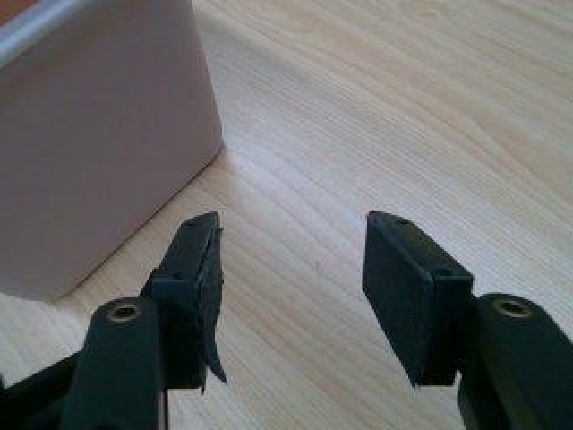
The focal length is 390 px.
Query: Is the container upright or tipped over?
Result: The container is standing upright.
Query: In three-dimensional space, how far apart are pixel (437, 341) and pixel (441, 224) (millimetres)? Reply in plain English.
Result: Around 155 mm.
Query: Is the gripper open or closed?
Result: Open
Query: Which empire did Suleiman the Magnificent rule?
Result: Suleiman the Magnificent ruled the Ottoman Empire.
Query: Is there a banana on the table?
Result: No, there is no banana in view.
